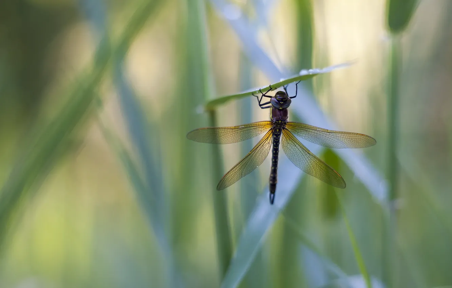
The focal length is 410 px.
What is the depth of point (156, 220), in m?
0.205
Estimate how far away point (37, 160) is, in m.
0.154
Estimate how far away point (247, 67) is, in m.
0.221
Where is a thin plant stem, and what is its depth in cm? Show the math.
Position in the image: (220, 210)
Endpoints: (212, 110), (223, 277)
Apparent size = √((223 − 212)² + (277 − 110)²) = 167 px
Real size ≈ 6.9 cm
Distance from the camera = focal length × real size ÷ apparent size = 410 × 6.9 ÷ 167 = 16.9 cm
